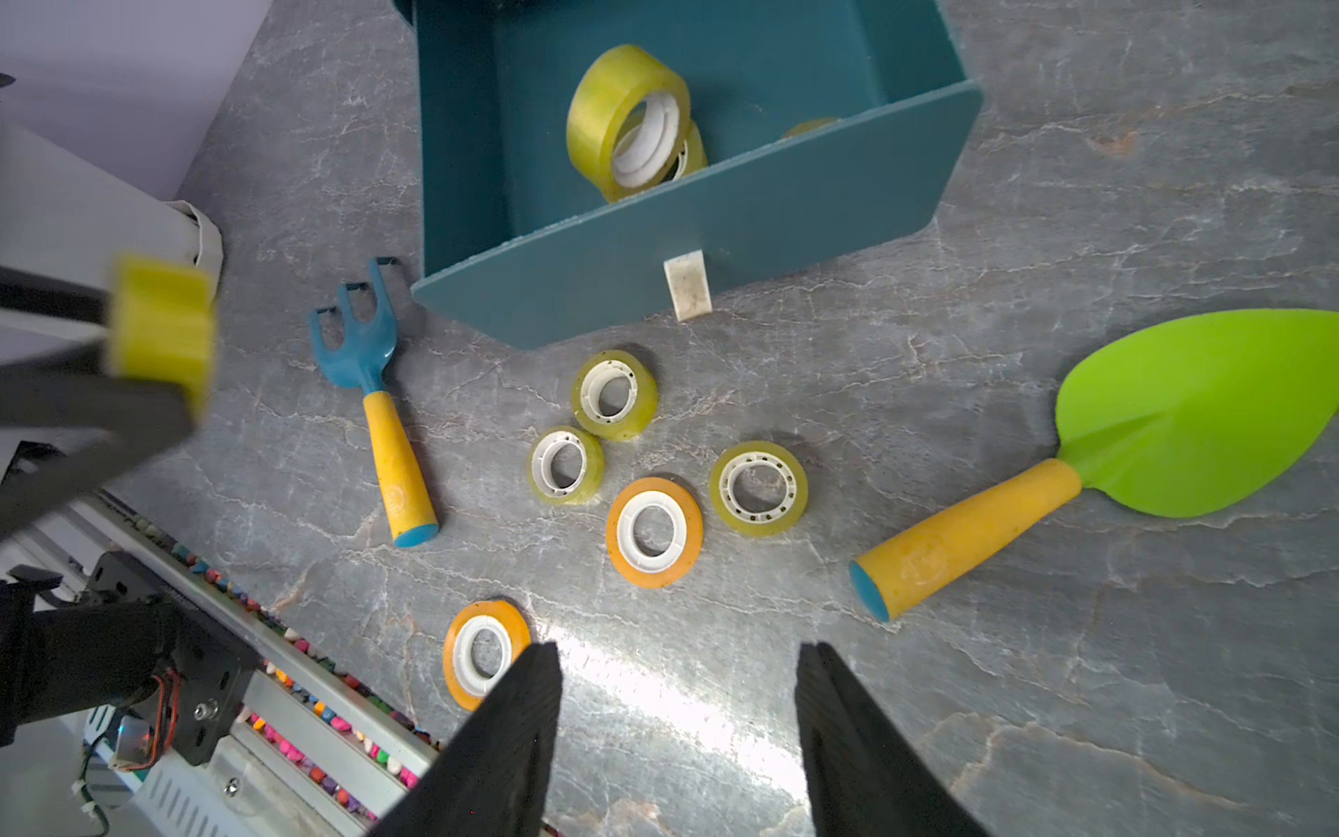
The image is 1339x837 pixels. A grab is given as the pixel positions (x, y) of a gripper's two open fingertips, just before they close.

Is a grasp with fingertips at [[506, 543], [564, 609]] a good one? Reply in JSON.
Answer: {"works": false, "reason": "misses"}

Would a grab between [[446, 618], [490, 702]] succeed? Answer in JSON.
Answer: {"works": true}

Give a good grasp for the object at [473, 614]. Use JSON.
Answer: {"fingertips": [[443, 708], [513, 574]]}

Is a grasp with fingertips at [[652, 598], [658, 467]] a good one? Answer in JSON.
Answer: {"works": true}

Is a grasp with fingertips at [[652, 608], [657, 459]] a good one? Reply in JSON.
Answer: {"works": true}

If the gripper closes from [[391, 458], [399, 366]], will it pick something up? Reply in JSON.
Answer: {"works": false, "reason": "too_narrow"}

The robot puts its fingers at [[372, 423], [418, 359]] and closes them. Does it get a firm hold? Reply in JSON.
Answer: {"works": true}

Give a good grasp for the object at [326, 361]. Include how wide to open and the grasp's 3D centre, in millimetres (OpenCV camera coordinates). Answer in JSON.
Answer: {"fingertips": [[360, 427], [432, 395]], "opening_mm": 62, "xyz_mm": [-192, 2, 326]}

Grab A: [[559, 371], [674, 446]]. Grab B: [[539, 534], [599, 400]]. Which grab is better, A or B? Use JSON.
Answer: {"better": "A", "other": "finger_hits_object"}

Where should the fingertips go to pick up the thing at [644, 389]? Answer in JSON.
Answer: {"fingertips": [[567, 403], [667, 425]]}

